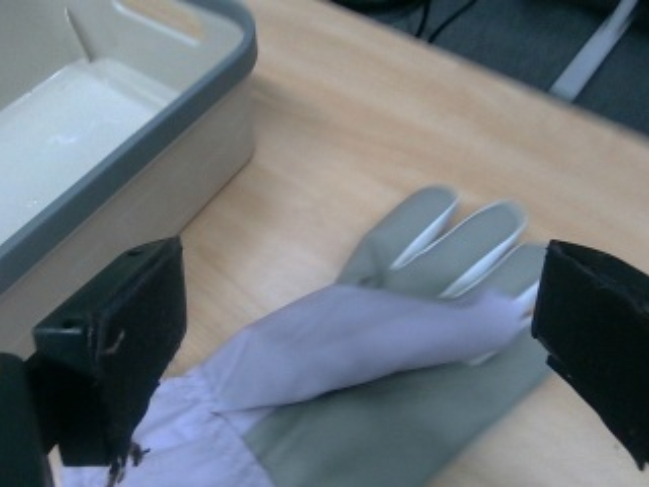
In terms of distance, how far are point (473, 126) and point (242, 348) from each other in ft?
0.75

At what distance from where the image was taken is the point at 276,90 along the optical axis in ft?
1.08

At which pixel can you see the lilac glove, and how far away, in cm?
(349, 345), 18.1 cm

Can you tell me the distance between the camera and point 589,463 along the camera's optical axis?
8.08 inches

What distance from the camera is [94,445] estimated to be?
0.212 feet

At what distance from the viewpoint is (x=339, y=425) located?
0.18 m

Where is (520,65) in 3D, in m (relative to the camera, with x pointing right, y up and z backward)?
(0.573, 0.520, -1.295)

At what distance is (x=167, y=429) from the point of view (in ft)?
0.58

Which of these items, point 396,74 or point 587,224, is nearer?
point 587,224

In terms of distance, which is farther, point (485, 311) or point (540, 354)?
point (540, 354)

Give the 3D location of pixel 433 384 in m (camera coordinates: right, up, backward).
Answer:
(0.048, -0.063, -0.198)

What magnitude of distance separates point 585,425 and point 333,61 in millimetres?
292

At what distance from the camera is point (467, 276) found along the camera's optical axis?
0.23m

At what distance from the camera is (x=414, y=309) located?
0.19 meters

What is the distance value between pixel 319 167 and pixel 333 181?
15 mm

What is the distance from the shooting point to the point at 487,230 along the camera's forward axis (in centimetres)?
24.4

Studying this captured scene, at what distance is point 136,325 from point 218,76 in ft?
0.53
